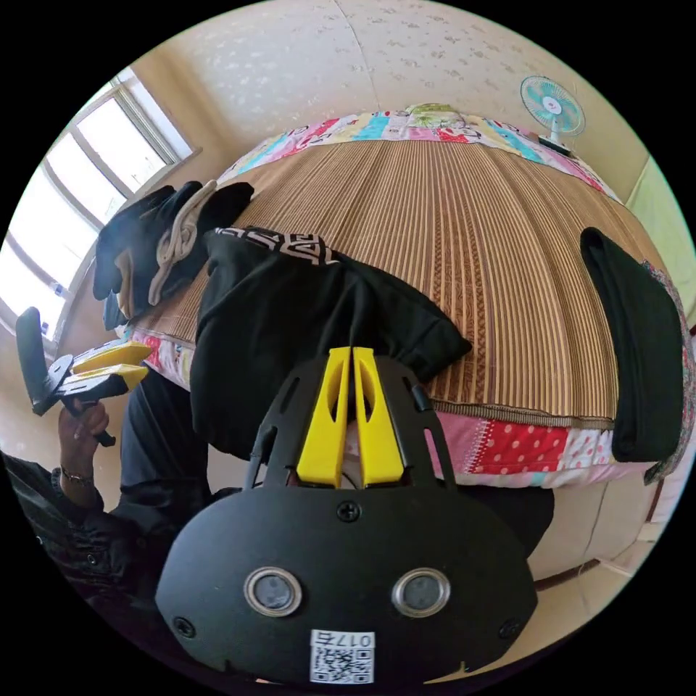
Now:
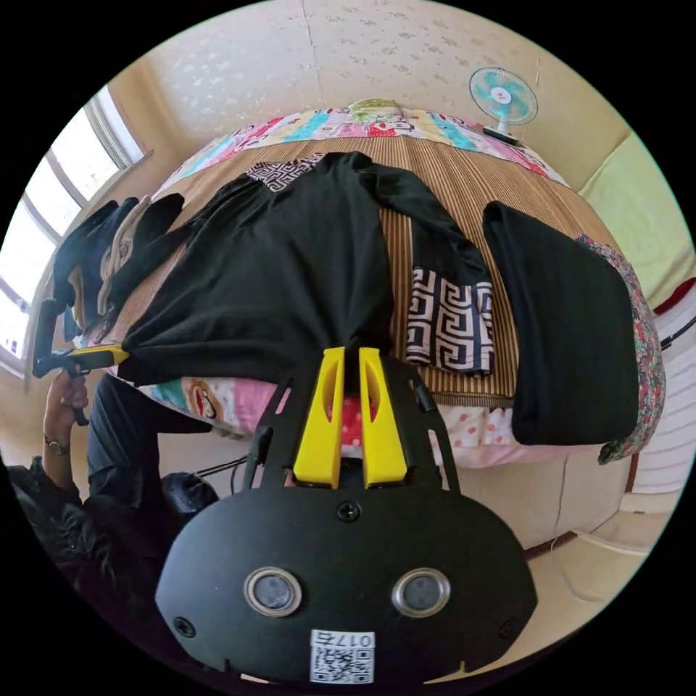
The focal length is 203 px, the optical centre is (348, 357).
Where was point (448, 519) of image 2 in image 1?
on the gripper
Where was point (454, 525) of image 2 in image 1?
on the gripper
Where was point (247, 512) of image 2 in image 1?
on the gripper
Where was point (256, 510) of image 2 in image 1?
on the gripper
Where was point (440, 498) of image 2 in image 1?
on the gripper
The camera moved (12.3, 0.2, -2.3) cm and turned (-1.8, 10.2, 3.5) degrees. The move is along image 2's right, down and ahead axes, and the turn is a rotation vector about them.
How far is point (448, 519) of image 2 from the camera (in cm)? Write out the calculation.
In image 1: it moves with the camera, so can't triangulate
Depth by eye: about 4.0 cm
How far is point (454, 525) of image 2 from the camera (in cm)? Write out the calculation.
In image 1: it moves with the camera, so can't triangulate
Depth by eye: about 3.9 cm
